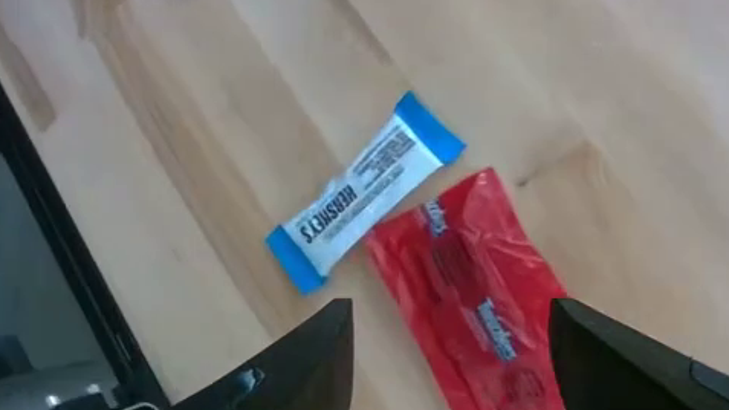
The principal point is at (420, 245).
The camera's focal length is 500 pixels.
Prompt: From the gripper's fingertips, what is the position of the red packet, in mm? Axes: x right, y down, z forward.
Response: [12, 10, 89]

Prompt: vector from the fingertips to the bar, camera axes (x right, y down, z forward), in mm?
Response: [-33, -38, 100]

